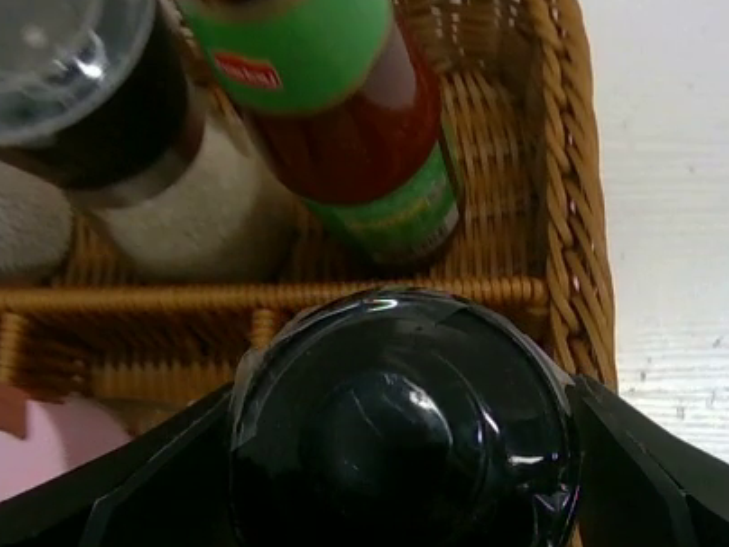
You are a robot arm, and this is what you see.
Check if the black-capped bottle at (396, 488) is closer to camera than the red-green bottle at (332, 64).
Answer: yes
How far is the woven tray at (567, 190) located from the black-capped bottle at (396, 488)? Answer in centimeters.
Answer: roughly 14.0 centimeters
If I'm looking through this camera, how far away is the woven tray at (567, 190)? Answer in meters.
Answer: roughly 0.215 meters
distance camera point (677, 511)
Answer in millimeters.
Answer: roughly 75 millimeters
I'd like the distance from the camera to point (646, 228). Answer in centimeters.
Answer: roughly 26.9 centimeters
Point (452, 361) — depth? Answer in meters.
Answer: roughly 0.107 meters
